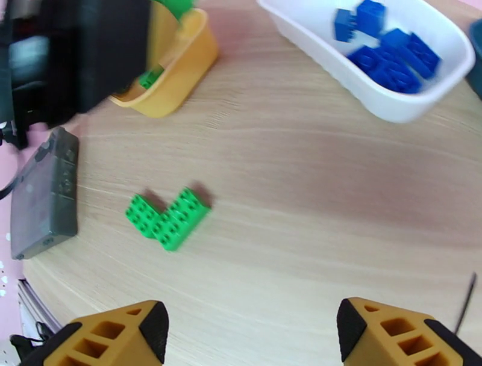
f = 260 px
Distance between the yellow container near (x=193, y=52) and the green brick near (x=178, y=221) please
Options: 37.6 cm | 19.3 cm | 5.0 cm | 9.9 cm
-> 19.3 cm
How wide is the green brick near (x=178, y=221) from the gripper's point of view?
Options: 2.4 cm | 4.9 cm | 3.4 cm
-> 3.4 cm
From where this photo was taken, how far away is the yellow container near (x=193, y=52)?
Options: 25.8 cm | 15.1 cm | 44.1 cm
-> 25.8 cm
